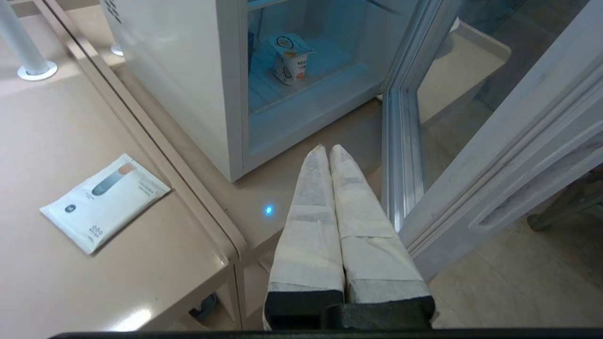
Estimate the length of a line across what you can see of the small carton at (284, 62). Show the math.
Actual span ~ 7.4 cm
Endpoints: (278, 78), (297, 35)
Span in pixels = sqrt((297 - 278)**2 + (78 - 35)**2) = 47 px
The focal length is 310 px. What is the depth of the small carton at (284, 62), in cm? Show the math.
Depth = focal length * actual span / span in pixels = 310 * 7.4 / 47 = 48.8 cm
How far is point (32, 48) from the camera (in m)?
0.52
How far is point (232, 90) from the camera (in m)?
0.31
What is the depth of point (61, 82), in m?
0.54
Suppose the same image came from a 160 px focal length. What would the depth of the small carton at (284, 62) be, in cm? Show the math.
Depth = focal length * actual span / span in pixels = 160 * 7.4 / 47 = 25.2 cm
